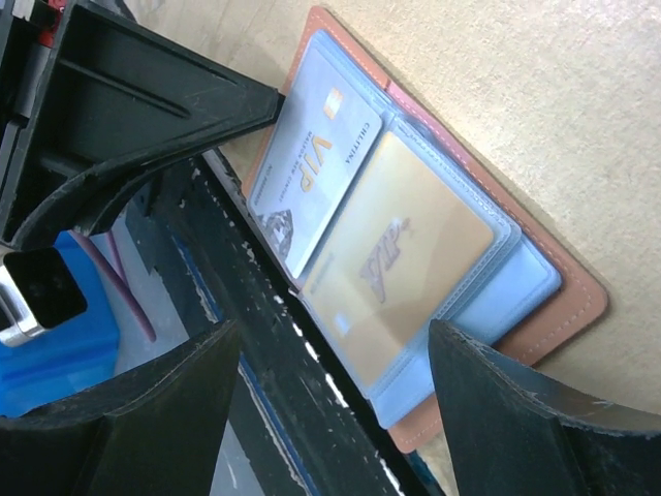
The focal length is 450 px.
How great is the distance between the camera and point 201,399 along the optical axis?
0.11 meters

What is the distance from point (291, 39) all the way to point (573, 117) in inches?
5.29

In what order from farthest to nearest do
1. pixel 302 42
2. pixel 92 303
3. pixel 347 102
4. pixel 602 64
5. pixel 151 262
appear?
1. pixel 92 303
2. pixel 151 262
3. pixel 302 42
4. pixel 347 102
5. pixel 602 64

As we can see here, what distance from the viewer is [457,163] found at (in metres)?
0.14

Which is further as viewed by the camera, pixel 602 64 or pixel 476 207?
pixel 476 207

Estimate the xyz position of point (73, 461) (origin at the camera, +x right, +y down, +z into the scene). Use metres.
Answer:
(-0.033, 0.027, 0.056)

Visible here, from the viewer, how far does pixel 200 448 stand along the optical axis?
10.7cm

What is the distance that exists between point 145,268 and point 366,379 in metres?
0.27

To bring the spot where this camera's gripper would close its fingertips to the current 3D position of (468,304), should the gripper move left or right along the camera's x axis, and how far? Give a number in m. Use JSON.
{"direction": "right", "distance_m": 0.042}

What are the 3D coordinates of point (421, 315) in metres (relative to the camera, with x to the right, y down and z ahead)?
(0.031, 0.023, 0.153)

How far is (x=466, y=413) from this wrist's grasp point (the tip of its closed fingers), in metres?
0.06

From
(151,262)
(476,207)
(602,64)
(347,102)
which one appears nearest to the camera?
(602,64)

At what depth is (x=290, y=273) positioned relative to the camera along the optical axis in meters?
0.21

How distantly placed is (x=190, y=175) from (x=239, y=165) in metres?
0.06

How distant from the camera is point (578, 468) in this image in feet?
0.18

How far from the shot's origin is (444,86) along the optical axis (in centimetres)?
14.9

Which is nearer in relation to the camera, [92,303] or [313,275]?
[313,275]

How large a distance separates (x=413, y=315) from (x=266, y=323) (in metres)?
0.11

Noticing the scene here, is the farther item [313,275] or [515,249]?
[313,275]

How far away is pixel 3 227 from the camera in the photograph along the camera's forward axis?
0.18 m

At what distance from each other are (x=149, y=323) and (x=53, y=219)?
0.695ft

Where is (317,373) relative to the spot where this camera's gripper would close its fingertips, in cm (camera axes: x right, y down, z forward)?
(-0.7, 3.3, 7.2)

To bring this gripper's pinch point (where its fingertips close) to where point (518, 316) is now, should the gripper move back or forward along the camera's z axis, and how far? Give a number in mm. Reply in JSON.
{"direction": "back", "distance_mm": 19}

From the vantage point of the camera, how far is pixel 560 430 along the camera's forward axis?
0.06 m

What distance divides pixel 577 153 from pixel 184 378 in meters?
0.12

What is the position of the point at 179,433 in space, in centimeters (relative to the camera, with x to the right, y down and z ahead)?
(-3.1, 3.8, 9.2)

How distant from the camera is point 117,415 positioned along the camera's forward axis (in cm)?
6.7
